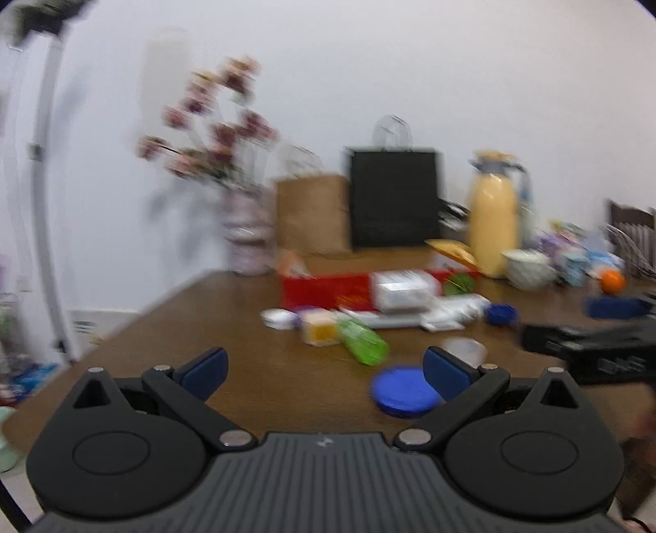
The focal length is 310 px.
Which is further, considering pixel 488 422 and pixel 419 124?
pixel 419 124

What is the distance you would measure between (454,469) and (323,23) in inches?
42.95

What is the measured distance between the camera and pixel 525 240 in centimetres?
81.6

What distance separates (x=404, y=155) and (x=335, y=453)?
795mm

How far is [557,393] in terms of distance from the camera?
0.236 ft

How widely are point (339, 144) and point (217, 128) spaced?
0.360 metres

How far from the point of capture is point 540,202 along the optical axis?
0.845 m

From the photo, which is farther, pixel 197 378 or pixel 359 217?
pixel 359 217

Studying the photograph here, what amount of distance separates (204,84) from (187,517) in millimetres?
801

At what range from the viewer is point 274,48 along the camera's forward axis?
0.764m

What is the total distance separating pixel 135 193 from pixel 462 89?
44.75 inches

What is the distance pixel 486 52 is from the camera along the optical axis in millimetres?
735

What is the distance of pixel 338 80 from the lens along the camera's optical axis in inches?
31.02

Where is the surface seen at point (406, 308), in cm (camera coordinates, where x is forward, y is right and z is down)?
(39.8, 10.7, 4.6)

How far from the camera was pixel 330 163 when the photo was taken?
0.847 m

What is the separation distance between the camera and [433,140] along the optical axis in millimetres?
821

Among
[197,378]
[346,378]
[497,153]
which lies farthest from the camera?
[497,153]

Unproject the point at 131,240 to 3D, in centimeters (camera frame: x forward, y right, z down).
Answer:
(91.0, -68.2, -11.6)

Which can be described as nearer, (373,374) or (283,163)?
(373,374)

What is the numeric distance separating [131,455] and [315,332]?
334mm

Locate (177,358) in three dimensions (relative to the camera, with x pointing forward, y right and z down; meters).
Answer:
(0.350, -0.191, 0.109)

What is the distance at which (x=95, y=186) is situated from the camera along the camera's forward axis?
2.840ft

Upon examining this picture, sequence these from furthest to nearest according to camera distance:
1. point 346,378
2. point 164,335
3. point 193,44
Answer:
1. point 193,44
2. point 164,335
3. point 346,378
